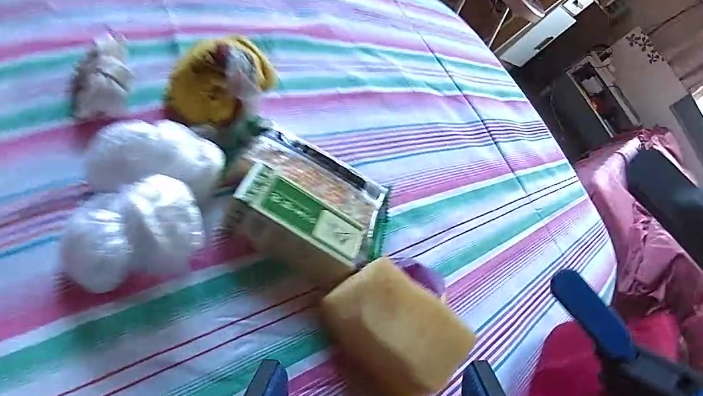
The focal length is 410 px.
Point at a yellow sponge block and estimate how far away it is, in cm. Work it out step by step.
Pixel: (396, 334)
Opposite edges: (337, 286), (447, 380)
Size in pixels = √((447 − 337)² + (380 − 286)²) = 145 px
Real size ≈ 6.8 cm
Distance = focal length × real size / size in pixels = 410 × 6.8 / 145 = 19.2 cm
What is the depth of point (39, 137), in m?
0.163
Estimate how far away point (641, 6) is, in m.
1.895
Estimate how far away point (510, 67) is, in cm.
206.8
